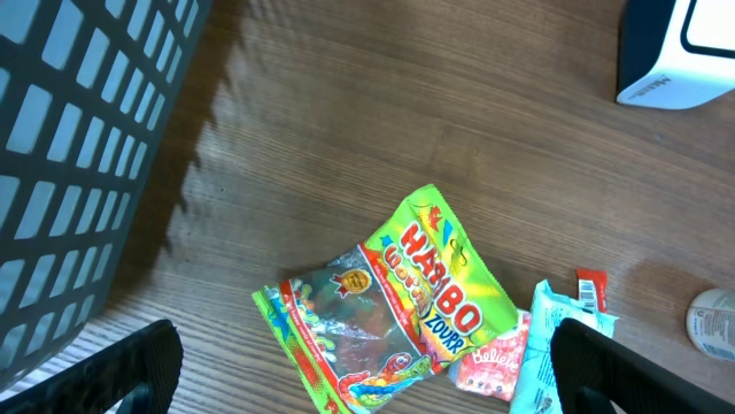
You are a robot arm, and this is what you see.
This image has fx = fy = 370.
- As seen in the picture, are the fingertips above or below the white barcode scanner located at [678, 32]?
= below
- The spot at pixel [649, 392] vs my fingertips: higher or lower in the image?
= lower
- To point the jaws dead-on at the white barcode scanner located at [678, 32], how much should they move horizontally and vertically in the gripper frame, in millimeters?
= 251 to the right, 68 up
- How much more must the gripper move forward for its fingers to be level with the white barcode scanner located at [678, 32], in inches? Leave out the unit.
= 10.3
